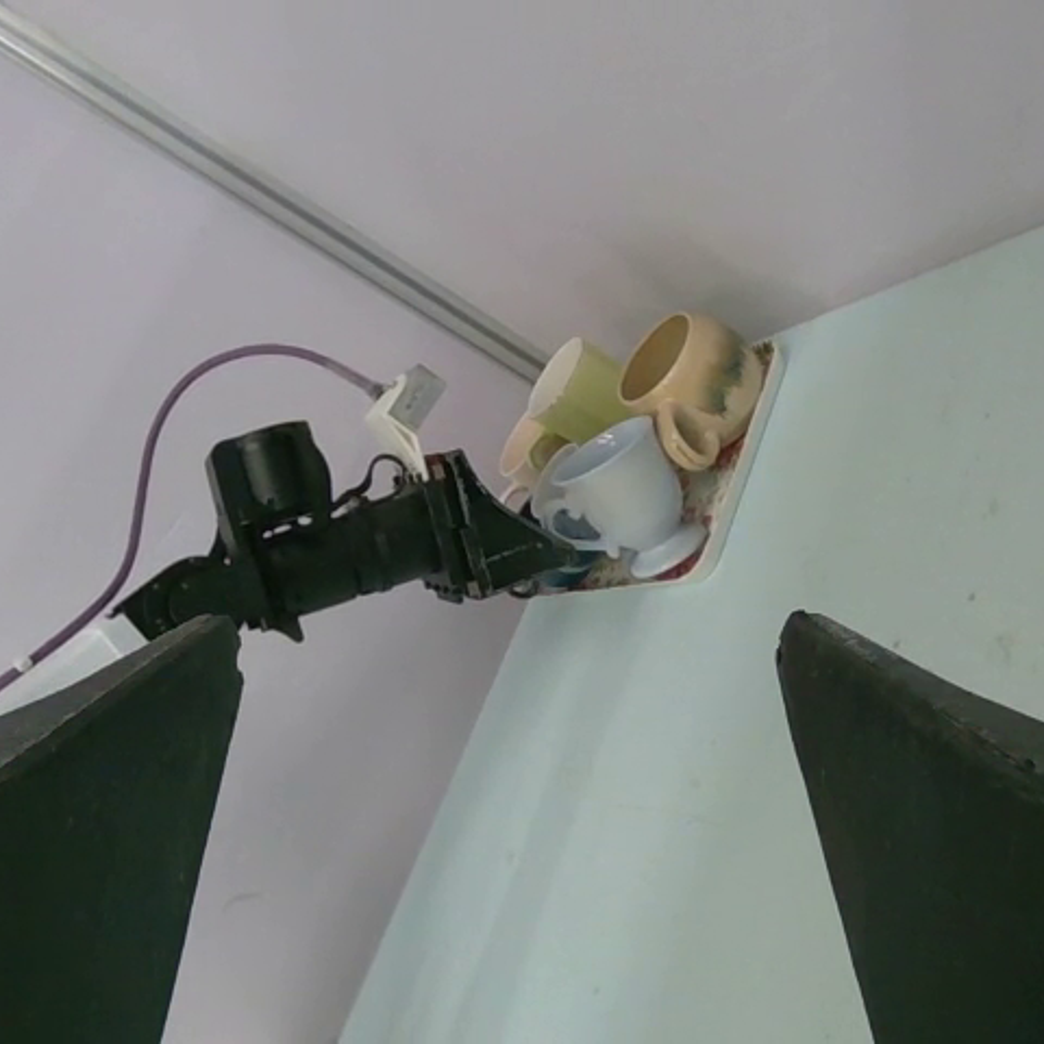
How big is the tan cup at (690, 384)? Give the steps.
Physical span ≈ 11.1 cm
Edges: (644, 338), (741, 435)
Span in pixels = √((741 - 644)² + (435 - 338)²) = 137 px
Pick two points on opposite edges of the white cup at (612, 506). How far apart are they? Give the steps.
Physical span ≈ 11.7 cm
Edges: (581, 444), (648, 578)
Span in pixels = √((648 - 581)² + (578 - 444)²) = 150 px
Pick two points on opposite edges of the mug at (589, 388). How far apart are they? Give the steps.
Physical span ≈ 8.0 cm
Edges: (559, 434), (610, 357)
Span in pixels = √((610 - 559)² + (434 - 357)²) = 92 px
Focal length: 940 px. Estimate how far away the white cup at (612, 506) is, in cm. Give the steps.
Distance = focal length · physical span / span in pixels = 940 · 11.7 / 150 = 73.3 cm
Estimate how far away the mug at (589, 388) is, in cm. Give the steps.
Distance = focal length · physical span / span in pixels = 940 · 8.0 / 92 = 81.7 cm
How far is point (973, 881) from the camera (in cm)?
8.9
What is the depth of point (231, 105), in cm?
82.3
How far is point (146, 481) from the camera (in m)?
0.862
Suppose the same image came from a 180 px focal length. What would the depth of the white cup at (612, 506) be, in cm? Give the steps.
Distance = focal length · physical span / span in pixels = 180 · 11.7 / 150 = 14.0 cm
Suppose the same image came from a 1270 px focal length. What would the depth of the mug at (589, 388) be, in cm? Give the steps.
Distance = focal length · physical span / span in pixels = 1270 · 8.0 / 92 = 110.4 cm
